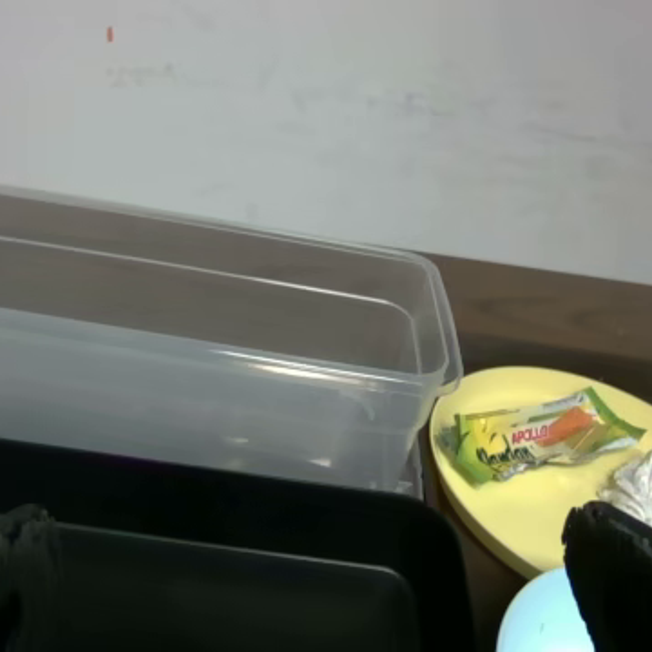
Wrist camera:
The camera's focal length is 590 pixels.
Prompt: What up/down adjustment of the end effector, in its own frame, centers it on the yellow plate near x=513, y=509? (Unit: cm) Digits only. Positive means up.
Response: -16.2

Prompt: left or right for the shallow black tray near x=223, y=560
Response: left

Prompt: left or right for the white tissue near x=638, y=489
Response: right

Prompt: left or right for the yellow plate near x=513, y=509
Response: right

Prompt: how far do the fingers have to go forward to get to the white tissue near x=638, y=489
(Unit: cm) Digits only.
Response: 19.1

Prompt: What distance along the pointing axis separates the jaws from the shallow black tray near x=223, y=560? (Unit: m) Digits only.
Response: 0.127

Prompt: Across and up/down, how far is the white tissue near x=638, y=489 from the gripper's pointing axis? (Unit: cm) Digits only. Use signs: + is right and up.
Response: [18.9, -16.0]

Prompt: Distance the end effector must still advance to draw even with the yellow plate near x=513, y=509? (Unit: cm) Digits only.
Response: 17.7

